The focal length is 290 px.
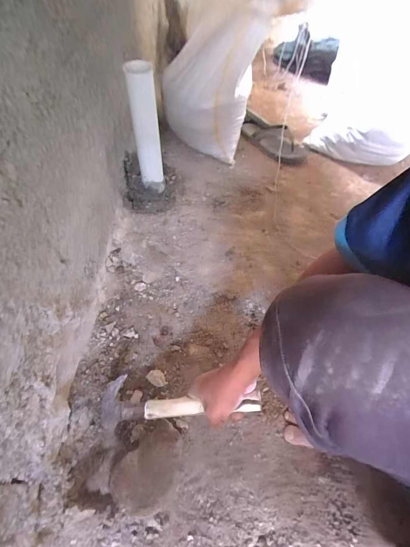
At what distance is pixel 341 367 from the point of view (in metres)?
0.193

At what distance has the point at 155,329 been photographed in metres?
0.629

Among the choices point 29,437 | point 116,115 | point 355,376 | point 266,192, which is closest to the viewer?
point 355,376

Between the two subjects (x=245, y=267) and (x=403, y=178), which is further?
(x=245, y=267)

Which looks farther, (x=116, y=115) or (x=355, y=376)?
(x=116, y=115)

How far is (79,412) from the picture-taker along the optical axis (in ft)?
1.694

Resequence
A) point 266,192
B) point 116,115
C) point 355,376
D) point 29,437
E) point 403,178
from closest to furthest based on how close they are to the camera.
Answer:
point 355,376
point 403,178
point 29,437
point 116,115
point 266,192

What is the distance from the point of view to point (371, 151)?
2.908ft

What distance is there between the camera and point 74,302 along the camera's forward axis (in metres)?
0.515

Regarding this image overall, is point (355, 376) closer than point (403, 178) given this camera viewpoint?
Yes

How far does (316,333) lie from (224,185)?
76.7cm

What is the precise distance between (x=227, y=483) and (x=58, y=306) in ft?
1.382

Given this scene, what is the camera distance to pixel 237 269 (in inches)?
28.56

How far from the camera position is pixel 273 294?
696 mm

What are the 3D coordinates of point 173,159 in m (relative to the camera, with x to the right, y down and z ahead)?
(-0.100, -0.360, 0.921)

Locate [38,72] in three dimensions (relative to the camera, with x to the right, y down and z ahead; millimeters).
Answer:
(-214, -257, 373)

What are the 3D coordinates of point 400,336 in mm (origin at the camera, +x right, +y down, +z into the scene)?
(131, 42, 195)

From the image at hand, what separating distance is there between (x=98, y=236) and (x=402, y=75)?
1127 millimetres

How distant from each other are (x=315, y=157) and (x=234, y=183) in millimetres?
299

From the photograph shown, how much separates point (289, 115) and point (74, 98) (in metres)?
0.815

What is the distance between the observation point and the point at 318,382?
199 millimetres

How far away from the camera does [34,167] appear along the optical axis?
0.384 metres

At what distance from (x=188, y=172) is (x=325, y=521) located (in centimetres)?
87.5
